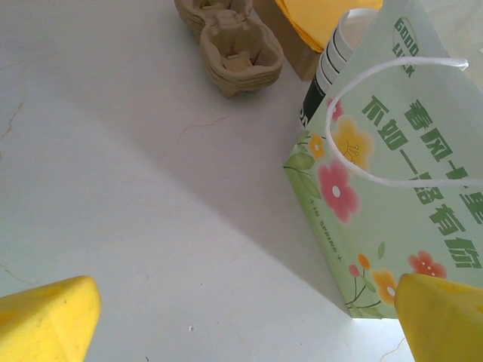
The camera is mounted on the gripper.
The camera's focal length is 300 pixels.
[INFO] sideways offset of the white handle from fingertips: 10.4 cm right.
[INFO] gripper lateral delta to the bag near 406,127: 11.3 cm right.
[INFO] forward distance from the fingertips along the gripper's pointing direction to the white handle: 13.7 cm.
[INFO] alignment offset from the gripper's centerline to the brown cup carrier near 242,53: 0.4 cm left, 5.2 cm up.
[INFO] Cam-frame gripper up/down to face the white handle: Up.
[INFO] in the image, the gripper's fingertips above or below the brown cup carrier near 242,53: Below.
